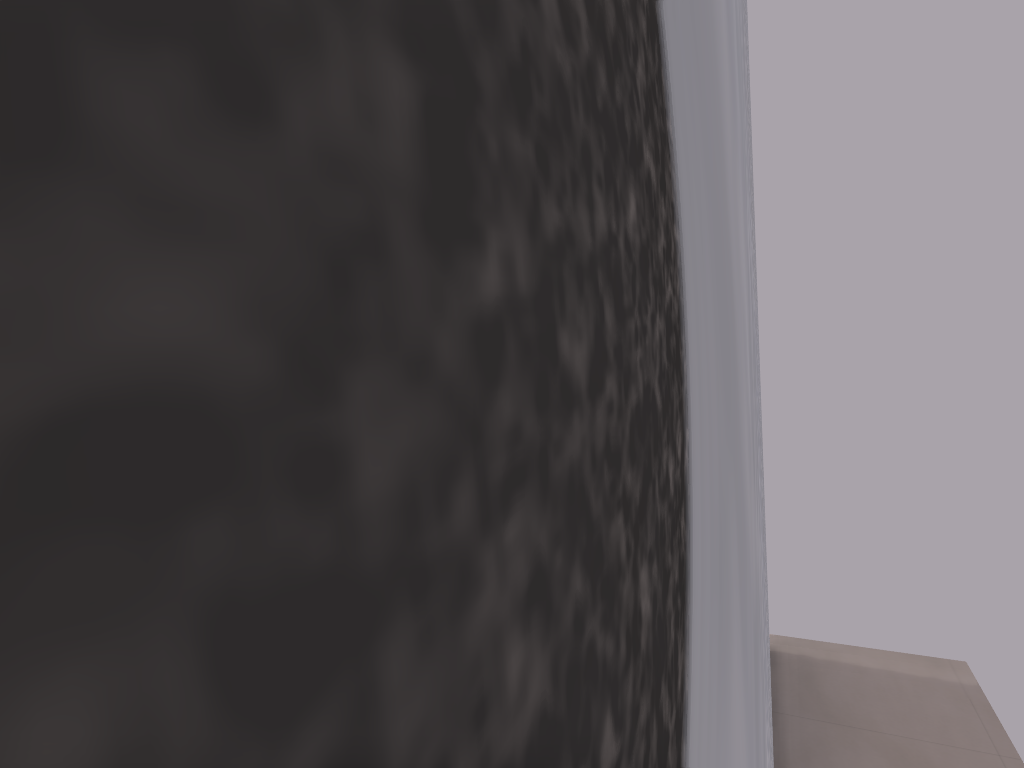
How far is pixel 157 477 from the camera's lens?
0.12m

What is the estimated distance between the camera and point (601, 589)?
443mm

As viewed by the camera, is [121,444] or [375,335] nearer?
[121,444]

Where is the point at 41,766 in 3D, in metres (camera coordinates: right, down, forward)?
(-0.086, 0.070, 0.101)

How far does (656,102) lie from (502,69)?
57.2 cm

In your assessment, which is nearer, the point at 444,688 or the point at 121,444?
the point at 121,444

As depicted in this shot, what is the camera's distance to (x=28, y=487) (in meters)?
0.10

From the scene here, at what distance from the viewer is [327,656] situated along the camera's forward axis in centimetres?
16.7

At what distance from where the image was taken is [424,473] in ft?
0.71

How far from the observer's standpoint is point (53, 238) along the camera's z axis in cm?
10.5

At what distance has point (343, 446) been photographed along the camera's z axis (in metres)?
0.18

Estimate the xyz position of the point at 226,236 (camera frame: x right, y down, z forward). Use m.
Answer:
(-0.072, -0.037, 0.140)

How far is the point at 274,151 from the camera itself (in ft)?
0.51

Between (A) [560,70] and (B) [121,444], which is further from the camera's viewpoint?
(A) [560,70]

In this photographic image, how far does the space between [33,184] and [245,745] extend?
0.14 metres

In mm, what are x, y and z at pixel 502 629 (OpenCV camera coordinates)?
(-5, 123, 277)

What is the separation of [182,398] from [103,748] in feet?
0.24

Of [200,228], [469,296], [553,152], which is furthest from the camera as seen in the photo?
[553,152]

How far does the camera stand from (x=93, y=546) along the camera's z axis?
110mm

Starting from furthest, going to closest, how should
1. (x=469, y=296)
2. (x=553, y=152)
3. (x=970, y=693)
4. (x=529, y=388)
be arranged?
(x=970, y=693)
(x=553, y=152)
(x=529, y=388)
(x=469, y=296)

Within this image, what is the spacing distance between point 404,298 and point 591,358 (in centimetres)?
25.2

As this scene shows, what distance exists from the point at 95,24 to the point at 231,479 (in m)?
0.10

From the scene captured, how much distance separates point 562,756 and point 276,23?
402mm
